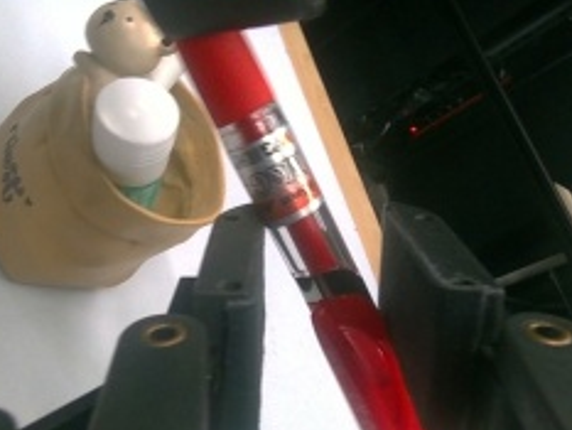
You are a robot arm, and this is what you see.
Q1. Is it the beige bear-shaped pouch at pixel (67, 215) or the white-capped tube at pixel (133, 129) that's closer to the camera?
A1. The white-capped tube.

Q2. Compute the depth of the surface at (411, 372) in camera coordinates. Report lengths in centimetres.
A2. Around 8.5 cm.

Q3. Report the depth value at the surface at (148, 369). Report lengths in centimetres.
A3. Around 6.0 cm.

Q4. What's the range from the camera to the surface at (209, 195) in centimetres?
A4. Around 21.6 cm.

Q5. Tell me if the surface at (526, 239) is beyond 70 cm from the camera. Write 1 for yes and 0 for no.
A5. 1

